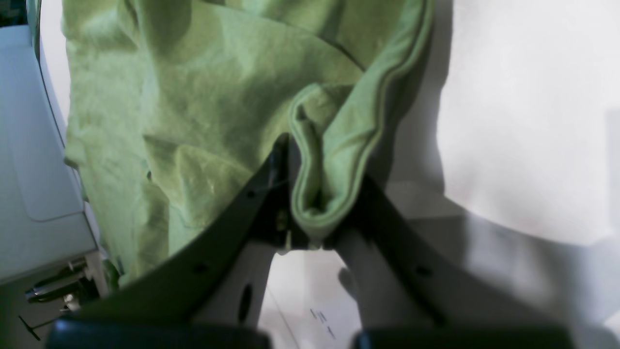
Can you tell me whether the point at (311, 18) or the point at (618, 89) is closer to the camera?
The point at (618, 89).
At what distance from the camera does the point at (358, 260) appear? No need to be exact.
82 mm.
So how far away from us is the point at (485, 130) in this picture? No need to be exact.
86 mm.
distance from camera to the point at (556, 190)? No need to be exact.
77 mm.
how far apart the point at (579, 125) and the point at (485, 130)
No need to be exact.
22 mm.
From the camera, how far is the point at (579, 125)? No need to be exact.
72 mm.
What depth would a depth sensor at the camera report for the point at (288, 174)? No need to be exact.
96 mm.
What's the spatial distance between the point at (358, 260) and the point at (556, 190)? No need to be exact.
61 mm.
